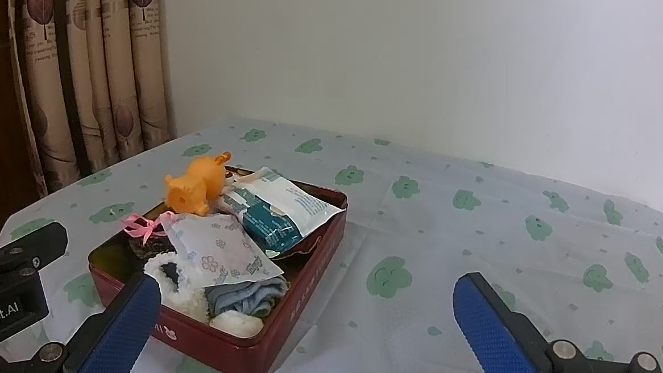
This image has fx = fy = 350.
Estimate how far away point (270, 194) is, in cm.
37.1
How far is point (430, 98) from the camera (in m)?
0.619
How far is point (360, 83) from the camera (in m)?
0.673
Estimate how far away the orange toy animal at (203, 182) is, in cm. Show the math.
True span ≈ 6.5 cm
Endpoints: (164, 177), (225, 185)
Span in pixels = √((225 - 164)² + (185 - 177)²) = 62 px
Depth = focal length · true span / span in pixels = 350 · 6.5 / 62 = 36.7 cm
